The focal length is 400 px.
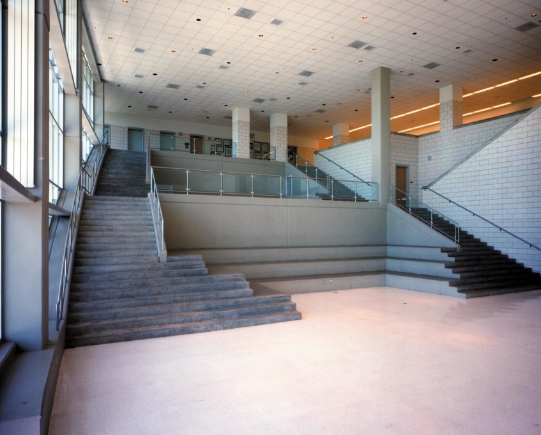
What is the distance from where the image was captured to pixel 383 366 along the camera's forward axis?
5.10 metres

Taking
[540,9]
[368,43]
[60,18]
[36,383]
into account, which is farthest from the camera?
[368,43]

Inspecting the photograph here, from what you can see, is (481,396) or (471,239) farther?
(471,239)

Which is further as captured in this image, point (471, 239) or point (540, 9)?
point (471, 239)

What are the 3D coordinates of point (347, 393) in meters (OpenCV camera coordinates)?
(0.82, 1.87, 4.25)

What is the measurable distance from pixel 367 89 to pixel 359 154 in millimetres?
2906

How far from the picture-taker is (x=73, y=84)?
403 inches

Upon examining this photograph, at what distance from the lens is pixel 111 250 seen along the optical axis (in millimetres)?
8597

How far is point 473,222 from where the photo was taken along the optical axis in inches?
566

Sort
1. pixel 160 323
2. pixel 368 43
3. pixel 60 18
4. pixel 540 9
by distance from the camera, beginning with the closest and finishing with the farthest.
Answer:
pixel 160 323, pixel 60 18, pixel 540 9, pixel 368 43

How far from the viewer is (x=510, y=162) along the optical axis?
13098 millimetres

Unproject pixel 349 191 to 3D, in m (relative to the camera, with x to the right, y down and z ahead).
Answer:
(3.03, -0.98, 15.32)

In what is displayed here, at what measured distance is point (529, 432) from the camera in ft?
11.1

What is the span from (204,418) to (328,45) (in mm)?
12841

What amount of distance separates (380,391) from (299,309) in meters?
4.65

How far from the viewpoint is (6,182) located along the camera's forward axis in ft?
9.77

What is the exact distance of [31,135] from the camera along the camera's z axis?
4.57 meters

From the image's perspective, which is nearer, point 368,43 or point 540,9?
point 540,9

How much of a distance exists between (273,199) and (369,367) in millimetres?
8436

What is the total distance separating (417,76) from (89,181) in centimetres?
1304

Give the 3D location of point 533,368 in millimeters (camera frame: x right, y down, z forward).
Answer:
(3267, 1881, 4965)

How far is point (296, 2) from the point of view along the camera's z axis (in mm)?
11023

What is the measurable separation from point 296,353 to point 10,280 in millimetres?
3682
